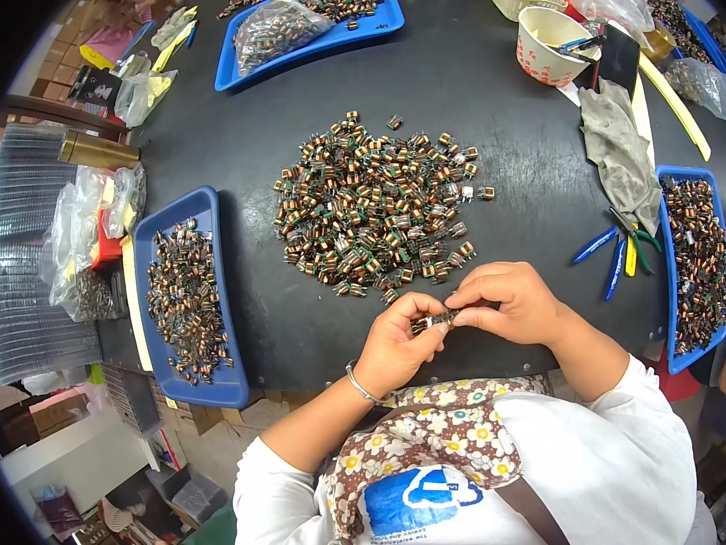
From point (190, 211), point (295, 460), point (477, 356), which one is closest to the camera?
point (295, 460)

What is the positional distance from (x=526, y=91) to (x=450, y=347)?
1.223 feet

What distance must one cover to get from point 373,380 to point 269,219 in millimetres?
253

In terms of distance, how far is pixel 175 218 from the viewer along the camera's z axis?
0.397 m

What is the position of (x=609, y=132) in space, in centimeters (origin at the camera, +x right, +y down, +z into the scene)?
(31.9, -19.6, 22.3)

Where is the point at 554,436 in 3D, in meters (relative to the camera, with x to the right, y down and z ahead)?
(0.154, 0.134, 0.157)

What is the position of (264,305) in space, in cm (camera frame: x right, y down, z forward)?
(-13.8, 4.4, 37.3)

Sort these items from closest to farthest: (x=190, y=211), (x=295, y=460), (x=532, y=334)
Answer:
(x=532, y=334) < (x=295, y=460) < (x=190, y=211)

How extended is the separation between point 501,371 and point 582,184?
0.272 m

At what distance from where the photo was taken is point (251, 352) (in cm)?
38.1

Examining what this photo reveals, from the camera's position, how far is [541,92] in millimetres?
276

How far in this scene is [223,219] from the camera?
38.8 cm

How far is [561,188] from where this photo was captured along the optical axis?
0.912 ft

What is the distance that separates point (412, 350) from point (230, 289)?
28.7 cm

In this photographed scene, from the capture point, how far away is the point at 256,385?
38.2 centimetres

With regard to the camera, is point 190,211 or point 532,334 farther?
point 190,211

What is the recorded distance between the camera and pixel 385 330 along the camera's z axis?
268 millimetres

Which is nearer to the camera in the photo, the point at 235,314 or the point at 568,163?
the point at 568,163

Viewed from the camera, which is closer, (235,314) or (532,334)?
(532,334)

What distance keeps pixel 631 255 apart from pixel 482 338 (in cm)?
25.3

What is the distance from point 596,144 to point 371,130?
0.311 meters

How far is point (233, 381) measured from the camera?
1.191 feet

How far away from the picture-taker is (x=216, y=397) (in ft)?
1.237
